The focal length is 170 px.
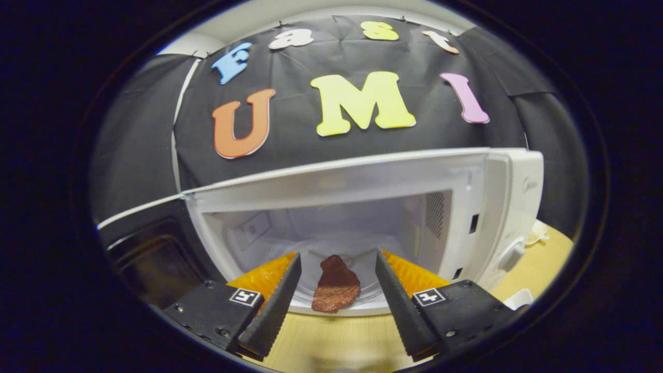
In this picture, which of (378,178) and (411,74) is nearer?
(378,178)

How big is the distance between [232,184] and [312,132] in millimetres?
466

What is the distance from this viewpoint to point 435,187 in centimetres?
10.8

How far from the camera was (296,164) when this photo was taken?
55.0 cm

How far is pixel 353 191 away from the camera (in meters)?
0.115

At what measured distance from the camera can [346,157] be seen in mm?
538

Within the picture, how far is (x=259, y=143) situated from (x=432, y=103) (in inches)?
26.62

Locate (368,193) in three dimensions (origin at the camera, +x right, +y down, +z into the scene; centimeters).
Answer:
(2.3, 0.2, 11.4)

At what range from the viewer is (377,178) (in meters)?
0.111

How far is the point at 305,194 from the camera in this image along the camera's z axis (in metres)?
0.120

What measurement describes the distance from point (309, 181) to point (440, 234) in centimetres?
14.5

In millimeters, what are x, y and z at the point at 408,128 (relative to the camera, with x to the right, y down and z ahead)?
(253, -245, 498)

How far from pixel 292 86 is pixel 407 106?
447 millimetres

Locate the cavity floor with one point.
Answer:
[357,243]

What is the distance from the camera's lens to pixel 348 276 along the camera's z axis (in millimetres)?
248

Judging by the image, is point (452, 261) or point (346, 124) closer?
point (452, 261)

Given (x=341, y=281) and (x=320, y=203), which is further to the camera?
(x=341, y=281)

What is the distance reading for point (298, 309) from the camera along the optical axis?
0.192 meters
